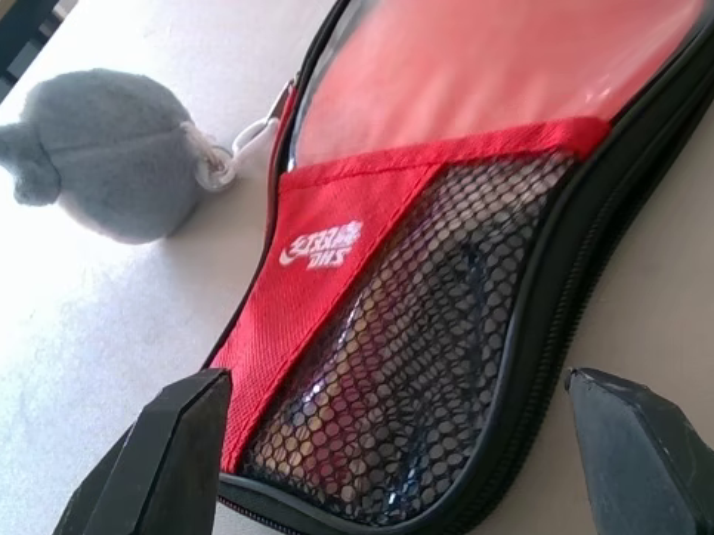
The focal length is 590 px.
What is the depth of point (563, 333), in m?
0.159
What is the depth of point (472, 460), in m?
0.145
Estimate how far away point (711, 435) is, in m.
0.135
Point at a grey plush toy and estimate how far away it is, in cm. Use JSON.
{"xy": [124, 155], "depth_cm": 27.0}
